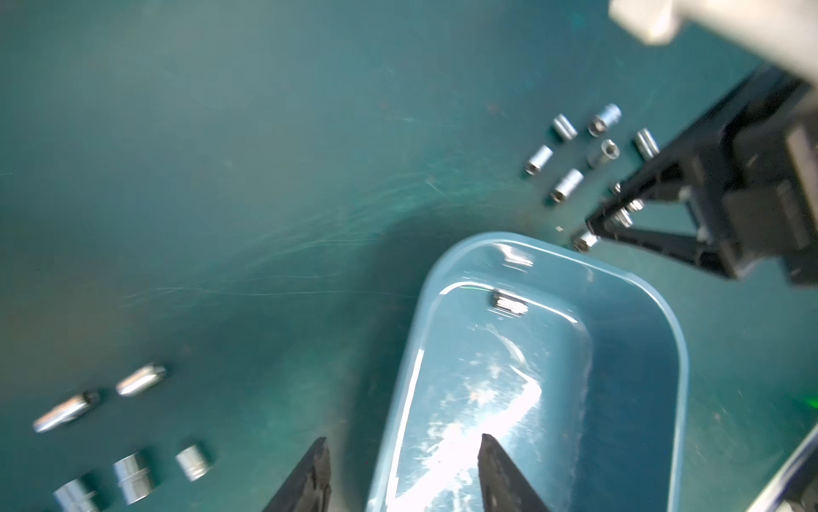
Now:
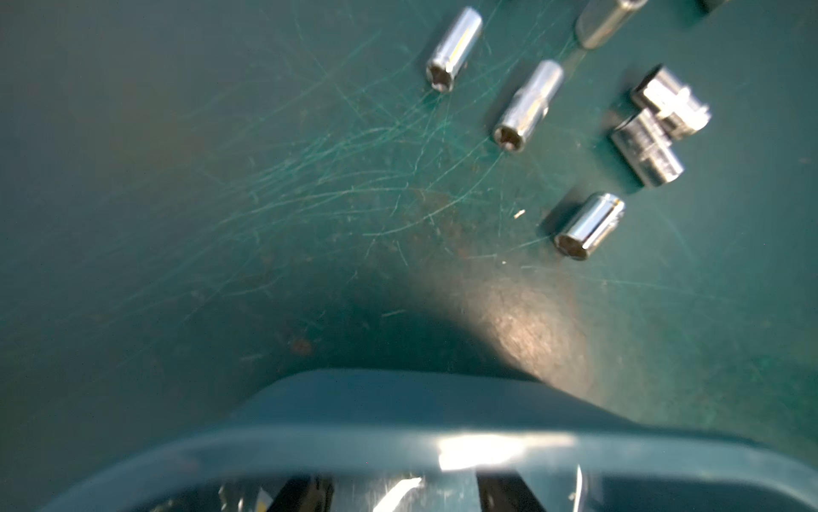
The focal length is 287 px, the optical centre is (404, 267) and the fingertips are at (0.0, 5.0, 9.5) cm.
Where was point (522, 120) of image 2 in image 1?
[564, 189]
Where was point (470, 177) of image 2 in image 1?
[539, 210]
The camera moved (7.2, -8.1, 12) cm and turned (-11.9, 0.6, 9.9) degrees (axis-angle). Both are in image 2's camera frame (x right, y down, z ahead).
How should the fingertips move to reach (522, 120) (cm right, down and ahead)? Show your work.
Same point in image 1: (564, 189)
Lens distortion: small
Without the rotation = (564, 189) rotated by (11.9, -0.6, -9.9) degrees = (552, 91)
Parallax in x = 552 - 522 = 30 px
Pixels from centre = 552 - 404 = 148 px
Depth = (focal length × move right - pixels from centre × move ahead) / parallax = (287 × 7.2 - 148 × 12) / 30 = (2066.4 - 1776) / 30 = 290.4 / 30 = 9.7 cm
Right of the camera ≈ 4.0 cm
Down from the camera ≈ -4.7 cm
Offset = (right, down, depth) - fingertips = (4.0, -4.7, 9.7) - (0.0, 5.0, 9.5) = (4.0, -9.7, 0.2) cm
Between the fingers? no
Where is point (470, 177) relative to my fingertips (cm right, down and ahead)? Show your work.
Same point in image 1: (539, 210)
Lens distortion: small, but non-square pixels can throw off triangulation
Depth ≈ 10.3 cm
Right of the camera ≈ 2.4 cm
Down from the camera ≈ -3.0 cm
Offset = (right, down, depth) - fingertips = (2.4, -3.0, 10.3) - (0.0, 5.0, 9.5) = (2.4, -8.0, 0.8) cm
Between the fingers? no
